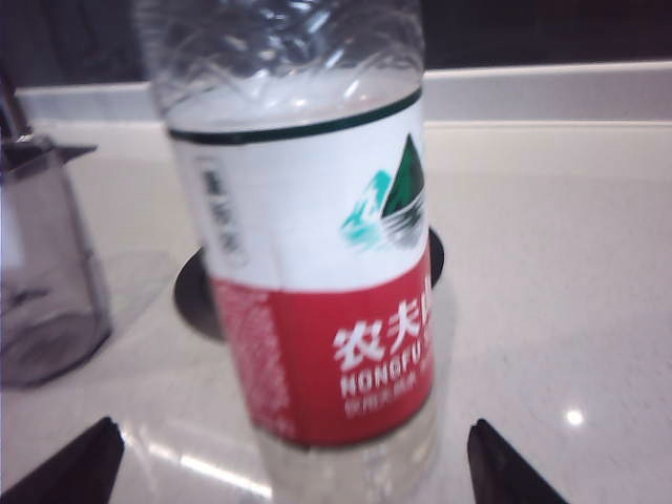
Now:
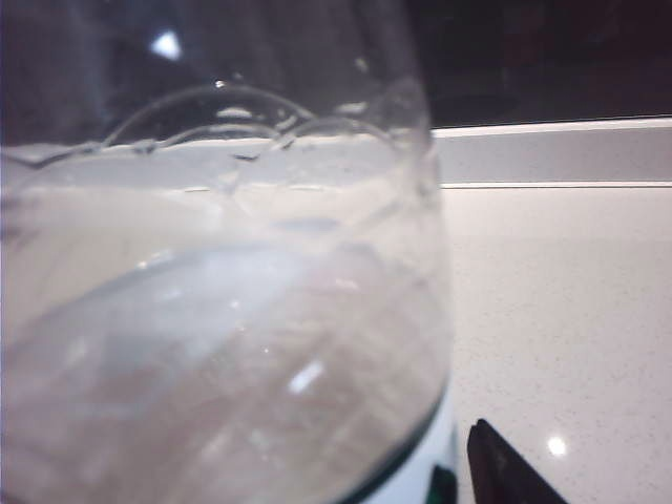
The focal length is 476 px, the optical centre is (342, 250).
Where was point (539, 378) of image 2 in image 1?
[529, 261]
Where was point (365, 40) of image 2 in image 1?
out of view
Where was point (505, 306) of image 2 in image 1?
[510, 215]
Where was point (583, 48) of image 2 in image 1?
out of view
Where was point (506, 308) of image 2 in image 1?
[510, 216]
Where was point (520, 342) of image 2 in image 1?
[518, 239]
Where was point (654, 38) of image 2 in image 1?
out of view
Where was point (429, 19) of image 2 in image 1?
out of view
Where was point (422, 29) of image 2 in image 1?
out of view
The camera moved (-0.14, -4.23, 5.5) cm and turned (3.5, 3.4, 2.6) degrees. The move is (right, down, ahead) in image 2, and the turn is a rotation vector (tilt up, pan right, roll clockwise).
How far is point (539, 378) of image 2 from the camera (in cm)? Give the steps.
In image 1: (529, 261)
Lens distortion: small
With the camera's turn undone = (529, 261) rotated by (-3.5, -3.4, -2.6) degrees = (499, 282)
Parallax in y = 282 - 378 = -96 px
Pixels from centre = 282 - 250 = 32 px
Depth = (focal length * move down - pixels from centre * move ahead) / parallax = (476 * (-4.23) - 32 * 5.5) / (-96) = (-2013.48 - 176) / (-96) = -2189.48 / (-96) = 22.8 cm
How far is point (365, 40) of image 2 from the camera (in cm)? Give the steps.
In image 1: out of view, so can't triangulate
Depth by eye ~ 45.0 cm
